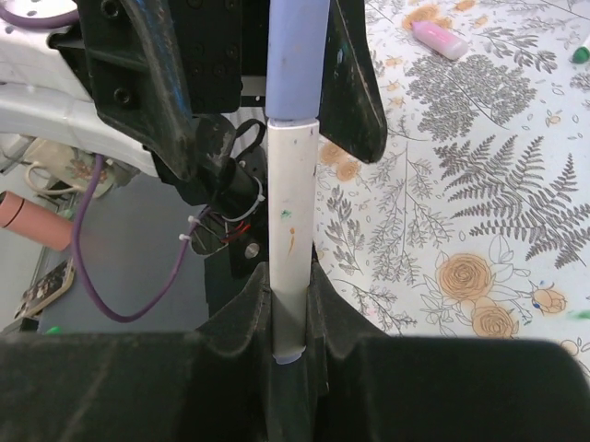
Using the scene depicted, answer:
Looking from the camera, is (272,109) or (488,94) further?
(488,94)

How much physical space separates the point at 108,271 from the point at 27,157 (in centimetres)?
27.7

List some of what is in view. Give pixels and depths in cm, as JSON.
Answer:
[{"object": "lilac pen cap", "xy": [297, 64], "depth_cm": 8.3}, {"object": "white barrel", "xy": [293, 231], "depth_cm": 10.5}]

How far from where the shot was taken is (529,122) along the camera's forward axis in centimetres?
31.6

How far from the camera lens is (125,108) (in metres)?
0.14

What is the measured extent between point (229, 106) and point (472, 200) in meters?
0.24

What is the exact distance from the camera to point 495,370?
0.106 feet

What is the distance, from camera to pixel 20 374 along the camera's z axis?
1.27 inches

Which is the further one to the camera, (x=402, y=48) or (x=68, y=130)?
(x=402, y=48)

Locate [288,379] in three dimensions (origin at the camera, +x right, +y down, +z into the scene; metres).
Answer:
(-0.007, 0.139, 0.323)

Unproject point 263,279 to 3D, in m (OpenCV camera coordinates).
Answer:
(-0.011, 0.018, 0.121)

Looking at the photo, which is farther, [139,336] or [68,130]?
[68,130]

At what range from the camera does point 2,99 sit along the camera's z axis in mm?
333

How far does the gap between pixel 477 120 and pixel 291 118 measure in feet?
1.05

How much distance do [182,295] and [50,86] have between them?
26.5 cm

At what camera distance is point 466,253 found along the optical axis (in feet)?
0.95

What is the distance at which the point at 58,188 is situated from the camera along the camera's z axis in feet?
2.44

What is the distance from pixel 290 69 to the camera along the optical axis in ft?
0.27
